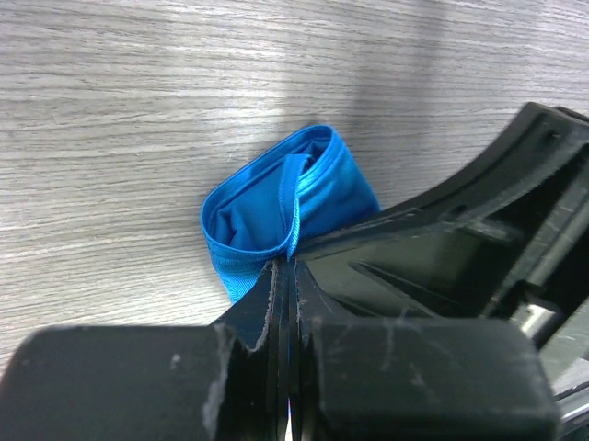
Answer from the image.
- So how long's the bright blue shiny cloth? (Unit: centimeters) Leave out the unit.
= 7.2
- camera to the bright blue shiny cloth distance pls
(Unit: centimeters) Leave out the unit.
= 15.0
